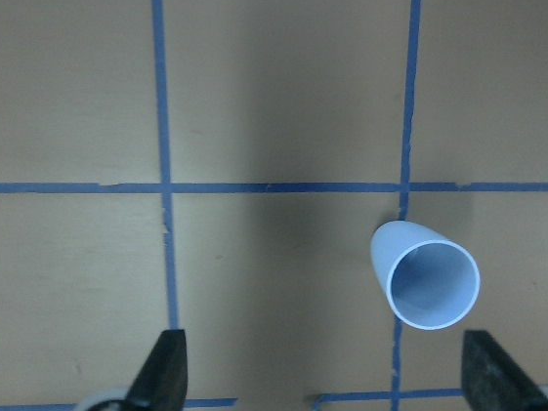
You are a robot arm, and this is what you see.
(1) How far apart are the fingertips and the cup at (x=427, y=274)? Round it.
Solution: About 13 inches from the cup at (x=427, y=274).
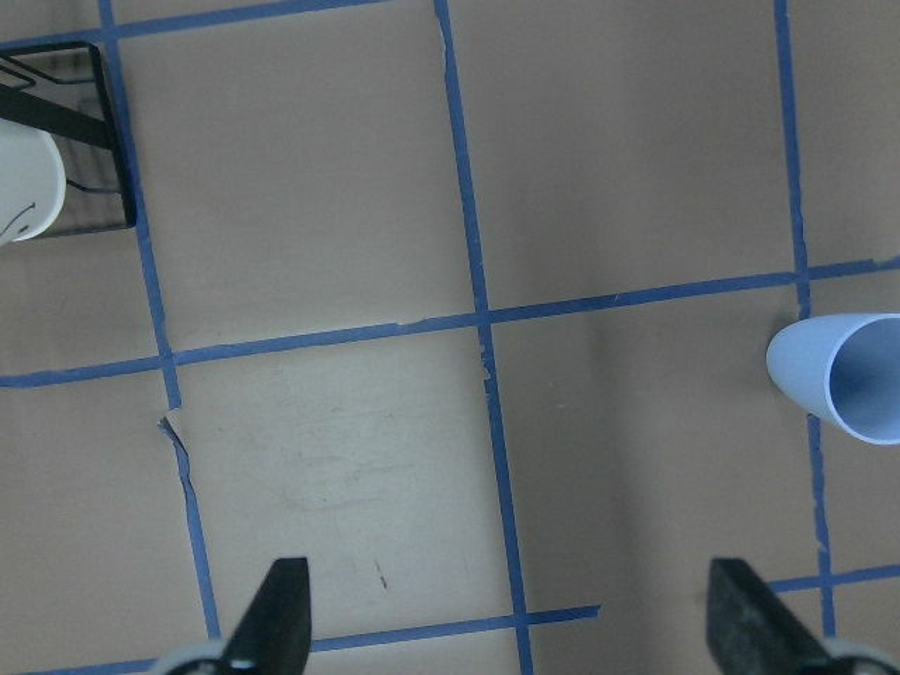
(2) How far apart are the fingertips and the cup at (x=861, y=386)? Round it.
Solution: About 16 inches from the cup at (x=861, y=386).
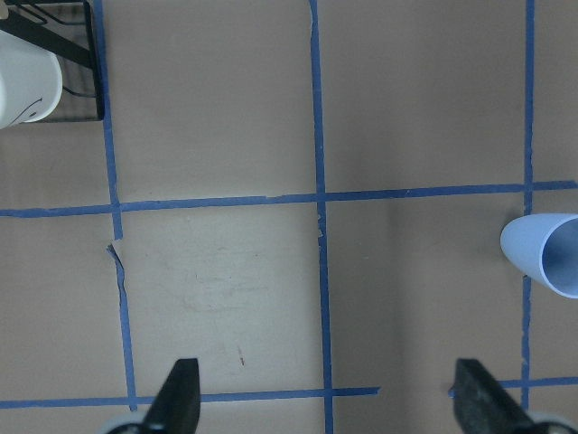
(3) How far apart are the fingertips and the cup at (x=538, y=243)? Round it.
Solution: About 13 inches from the cup at (x=538, y=243).
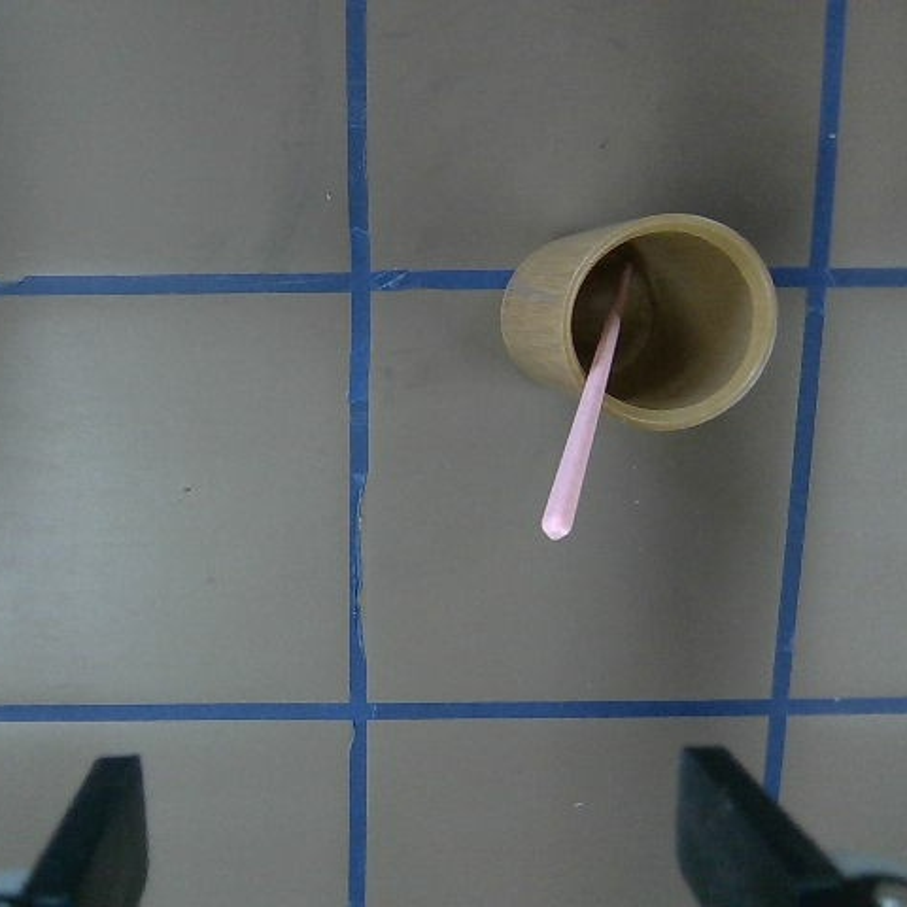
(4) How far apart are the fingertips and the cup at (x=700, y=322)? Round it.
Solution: About 12 inches from the cup at (x=700, y=322).
